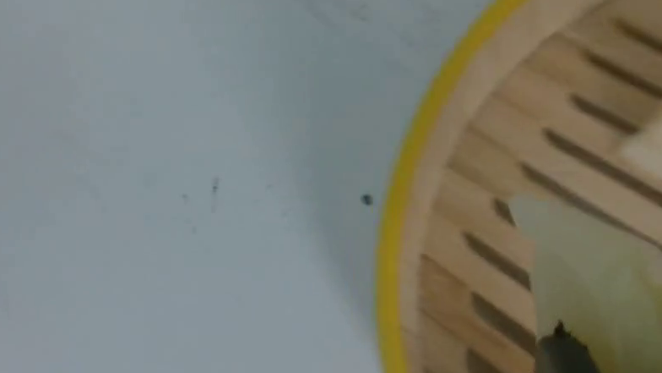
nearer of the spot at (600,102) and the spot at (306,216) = spot at (600,102)
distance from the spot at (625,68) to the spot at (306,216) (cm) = 12.0
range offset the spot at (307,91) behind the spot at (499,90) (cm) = 6.4
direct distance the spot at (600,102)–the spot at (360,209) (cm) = 9.2
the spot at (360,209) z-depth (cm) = 27.7
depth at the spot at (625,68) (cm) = 22.8
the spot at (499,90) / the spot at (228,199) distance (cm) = 11.5
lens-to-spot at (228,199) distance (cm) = 29.6
